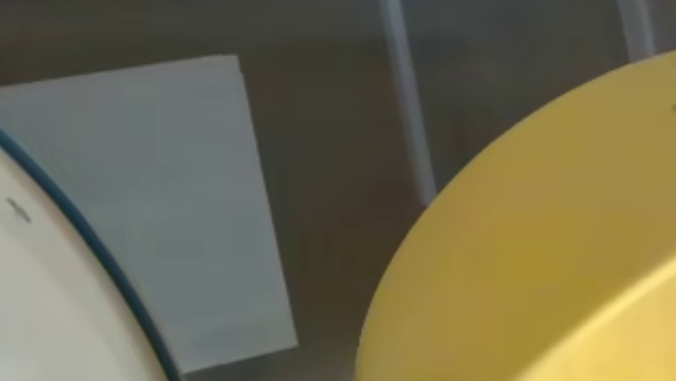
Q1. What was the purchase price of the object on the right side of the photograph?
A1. The photograph does not show this.

Q2. Estimate the distance that separates the point at pixel (148, 206) and the spot at pixel (565, 28). Report lengths in centimetres. Round it.
A2. 13cm

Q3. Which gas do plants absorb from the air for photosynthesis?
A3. Carbon dioxide.

Q4. How far off is the spot at pixel (219, 33) from whoever took this picture (centimetres)? Round it.
A4. 17cm

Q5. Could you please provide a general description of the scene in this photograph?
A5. A large, smooth yellow object with a curved edge fills the right side, and part of a rounded cream object with a dark blue rim appears at the lower left. A plain, pale grey sheet with straight edges lies partly behind the cream object. The background is dark brownish grey, with narrow pale streaks towards the top.

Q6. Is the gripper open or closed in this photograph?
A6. That cannot be determined, as no part is clearly identifiable as the gripper.

